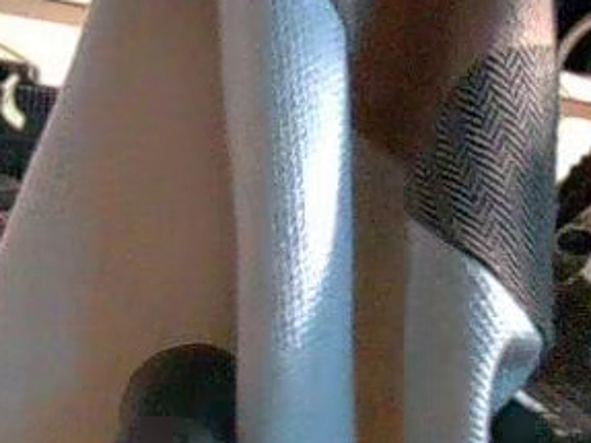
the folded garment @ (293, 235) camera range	3 in
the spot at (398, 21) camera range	3 in
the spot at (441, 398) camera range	3 in
